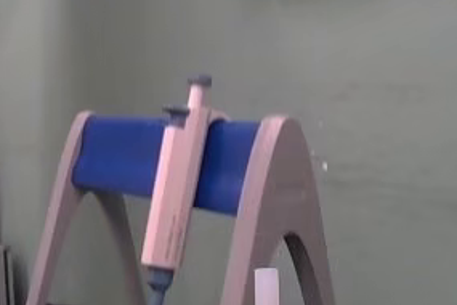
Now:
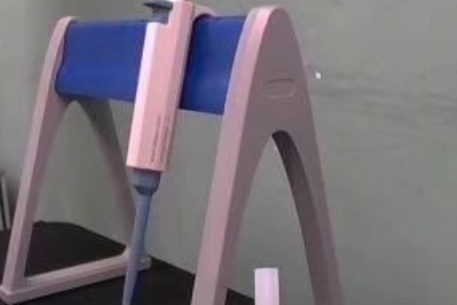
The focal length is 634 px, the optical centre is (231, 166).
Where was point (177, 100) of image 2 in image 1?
[191, 199]
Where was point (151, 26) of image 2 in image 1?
[169, 130]
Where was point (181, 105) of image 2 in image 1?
[196, 203]
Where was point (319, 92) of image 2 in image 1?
[326, 183]
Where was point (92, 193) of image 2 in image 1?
[98, 273]
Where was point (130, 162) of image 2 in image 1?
[145, 259]
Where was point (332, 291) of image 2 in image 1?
out of view
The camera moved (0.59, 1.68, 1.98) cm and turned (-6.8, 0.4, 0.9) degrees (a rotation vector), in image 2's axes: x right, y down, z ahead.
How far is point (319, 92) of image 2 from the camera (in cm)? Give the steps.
Match in image 1: (326, 183)
Lens distortion: small
Without the rotation = (326, 183) rotated by (6.8, -0.4, -0.9) degrees = (322, 106)
Shift in y = 106 − 92 = 14 px
Pixels from centre = 106 − 166 = -60 px
Depth = (focal length × move down − pixels from centre × move ahead) ÷ shift = (634 × 1.68 − (-60) × 1.98) ÷ 14 = (1065.12 − (-118.8)) ÷ 14 = 1183.92 ÷ 14 = 84.6 cm
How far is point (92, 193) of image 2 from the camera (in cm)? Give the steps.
Match in image 1: (98, 273)
Lens distortion: small
Without the rotation = (98, 273) rotated by (6.8, -0.4, -0.9) degrees = (96, 199)
Shift in y = 199 − 193 = 6 px, too small to triangulate
Depth by eye ≈ 141.6 cm
